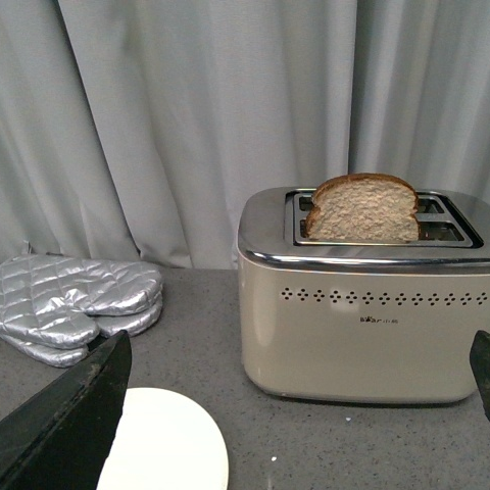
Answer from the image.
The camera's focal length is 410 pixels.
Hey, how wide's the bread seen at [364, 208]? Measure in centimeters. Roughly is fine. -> 6 centimeters
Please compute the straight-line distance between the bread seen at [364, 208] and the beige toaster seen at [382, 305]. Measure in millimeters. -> 82 millimeters
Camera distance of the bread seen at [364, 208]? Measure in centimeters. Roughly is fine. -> 34 centimeters
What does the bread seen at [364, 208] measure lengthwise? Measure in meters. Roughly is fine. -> 0.09 meters
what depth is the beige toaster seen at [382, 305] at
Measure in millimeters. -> 337 millimeters
